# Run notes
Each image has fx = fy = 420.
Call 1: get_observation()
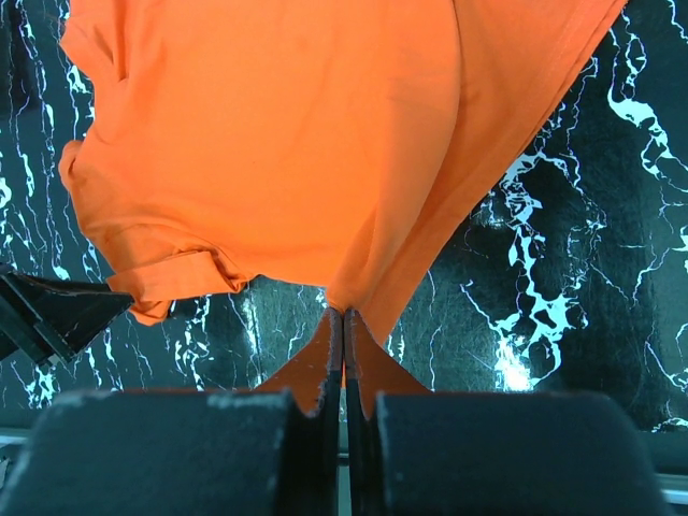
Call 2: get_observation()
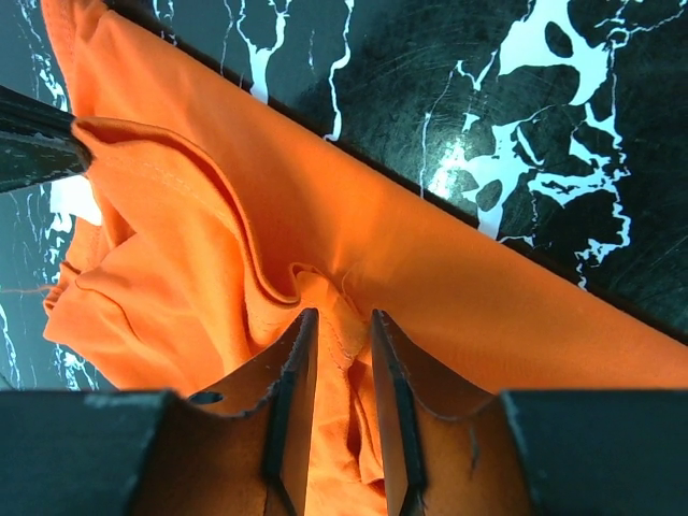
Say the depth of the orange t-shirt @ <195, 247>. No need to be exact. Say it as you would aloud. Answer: seventeen centimetres
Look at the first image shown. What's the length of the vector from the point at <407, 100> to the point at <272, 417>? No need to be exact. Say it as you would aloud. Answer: thirty-one centimetres
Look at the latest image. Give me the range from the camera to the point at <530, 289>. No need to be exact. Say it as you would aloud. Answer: twelve centimetres
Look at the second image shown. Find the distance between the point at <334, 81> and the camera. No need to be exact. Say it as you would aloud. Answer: fourteen centimetres
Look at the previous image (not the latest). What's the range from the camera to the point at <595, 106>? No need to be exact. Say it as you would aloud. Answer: thirty centimetres
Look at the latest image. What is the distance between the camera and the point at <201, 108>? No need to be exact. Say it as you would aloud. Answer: seventeen centimetres
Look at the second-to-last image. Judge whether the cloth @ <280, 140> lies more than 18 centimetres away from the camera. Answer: yes
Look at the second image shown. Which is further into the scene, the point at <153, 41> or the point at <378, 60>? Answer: the point at <153, 41>
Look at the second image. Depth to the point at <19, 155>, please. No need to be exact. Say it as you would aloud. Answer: eleven centimetres
